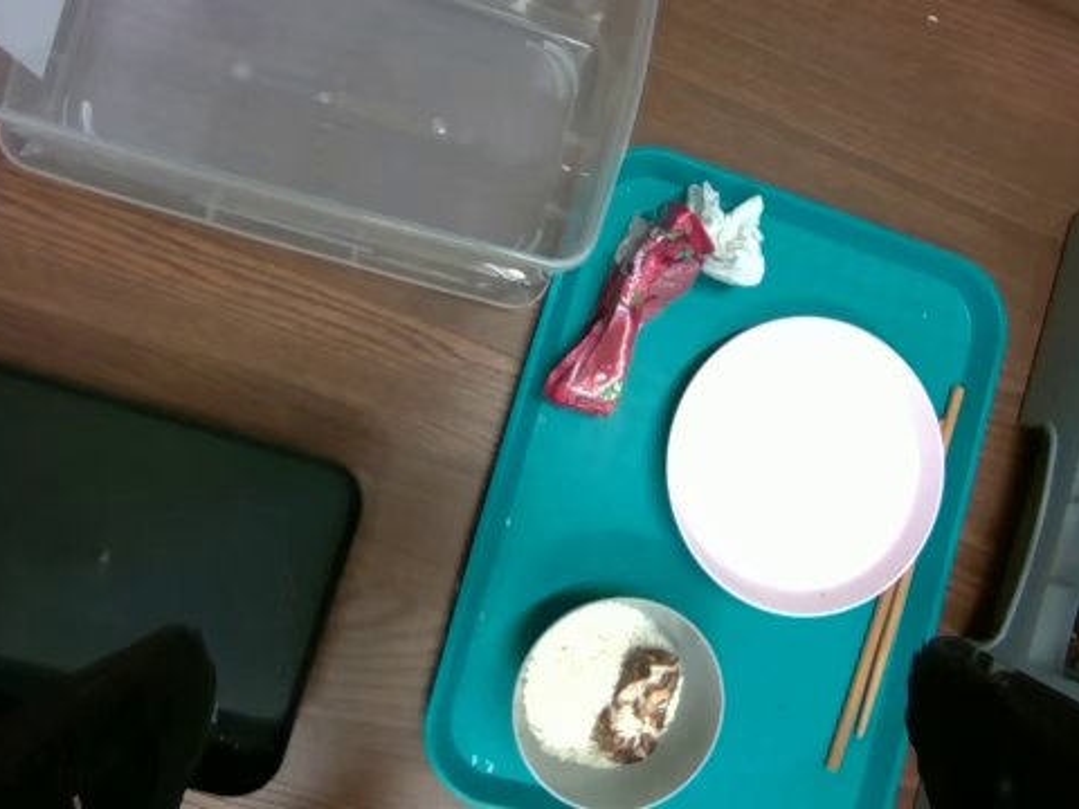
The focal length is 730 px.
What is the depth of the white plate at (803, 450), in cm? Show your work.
Real size ≈ 18.7 cm
Edges: (805, 317), (805, 614)
Size in the image = 614 - 317 = 297 px
Depth = focal length × real size / size in the image = 730 × 18.7 / 297 = 46.0 cm
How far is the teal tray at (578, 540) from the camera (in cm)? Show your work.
Real size ≈ 30.4 cm
Edges: (499, 459), (949, 570)
Size in the image = √((949 - 499)² + (570 - 459)²) = 463 px
Depth = focal length × real size / size in the image = 730 × 30.4 / 463 = 47.9 cm
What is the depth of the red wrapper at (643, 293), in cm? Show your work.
Real size ≈ 13.2 cm
Edges: (572, 408), (693, 214)
Size in the image = √((693 - 572)² + (408 - 214)²) = 229 px
Depth = focal length × real size / size in the image = 730 × 13.2 / 229 = 42.1 cm
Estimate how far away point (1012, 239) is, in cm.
51.2
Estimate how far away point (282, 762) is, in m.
0.420
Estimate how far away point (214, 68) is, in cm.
43.1
